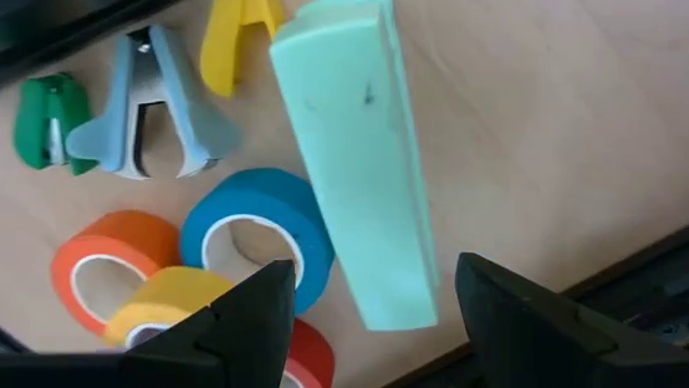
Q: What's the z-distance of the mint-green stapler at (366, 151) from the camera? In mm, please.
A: About 106 millimeters.
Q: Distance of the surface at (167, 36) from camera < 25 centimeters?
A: yes
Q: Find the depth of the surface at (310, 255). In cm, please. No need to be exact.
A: Close to 15 centimeters.
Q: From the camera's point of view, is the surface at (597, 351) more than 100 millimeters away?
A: no
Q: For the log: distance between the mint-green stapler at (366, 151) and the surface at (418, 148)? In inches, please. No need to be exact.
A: Looks like 2 inches.
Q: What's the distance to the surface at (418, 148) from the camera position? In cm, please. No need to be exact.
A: It's roughly 16 centimeters from the lens.
